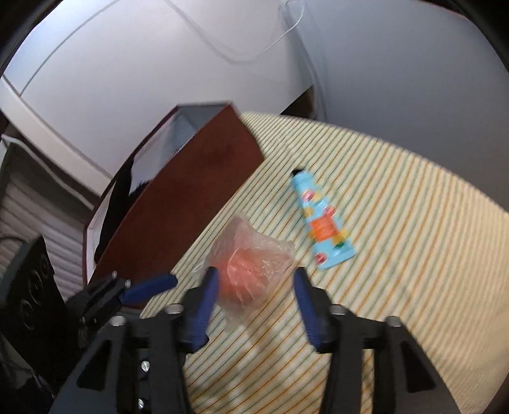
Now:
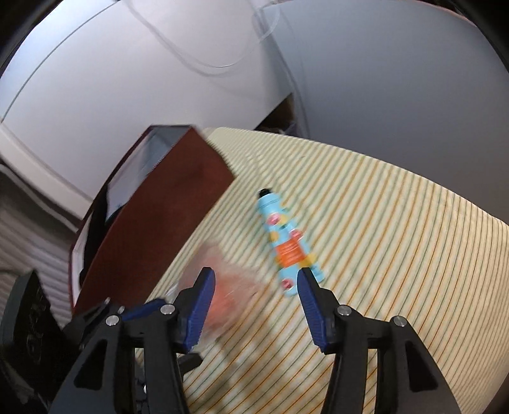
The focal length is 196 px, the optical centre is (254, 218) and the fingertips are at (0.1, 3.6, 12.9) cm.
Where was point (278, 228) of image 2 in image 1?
[312, 204]
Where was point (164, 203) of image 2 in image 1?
[191, 180]
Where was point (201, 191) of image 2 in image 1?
[233, 168]
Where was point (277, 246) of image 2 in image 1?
[311, 221]
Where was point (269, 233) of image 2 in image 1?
[303, 209]
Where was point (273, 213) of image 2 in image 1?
[307, 190]
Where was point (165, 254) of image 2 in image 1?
[192, 228]
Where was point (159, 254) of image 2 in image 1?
[185, 228]
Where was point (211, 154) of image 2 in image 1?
[243, 134]
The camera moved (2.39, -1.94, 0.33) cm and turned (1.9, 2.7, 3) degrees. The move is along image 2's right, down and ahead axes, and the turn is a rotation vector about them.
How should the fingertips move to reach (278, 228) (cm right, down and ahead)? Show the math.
Match in image 1: (312, 204)
Lens distortion: too large to triangulate
Depth ≈ 17.8 cm
Right of the camera = (x - centre x) * depth / focal length = (278 - 254) * 17.8 / 196 = 2.2 cm
Down from the camera = (y - centre y) * depth / focal length = (228 - 218) * 17.8 / 196 = 0.9 cm
Offset = (right, down, depth) - fingertips = (2.2, 0.9, 17.8) - (0.1, 3.6, 12.9) = (2.1, -2.7, 4.9) cm
Would closing now pinch that exact spot? no
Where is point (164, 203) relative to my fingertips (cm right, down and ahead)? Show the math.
Match in image 1: (191, 180)
Lens distortion: too large to triangulate
Depth ≈ 19.9 cm
Right of the camera ≈ -10.0 cm
Down from the camera ≈ -1.7 cm
Offset = (right, down, depth) - fingertips = (-10.0, -1.7, 19.9) - (0.1, 3.6, 12.9) = (-10.1, -5.3, 7.0) cm
Would closing now pinch that exact spot? no
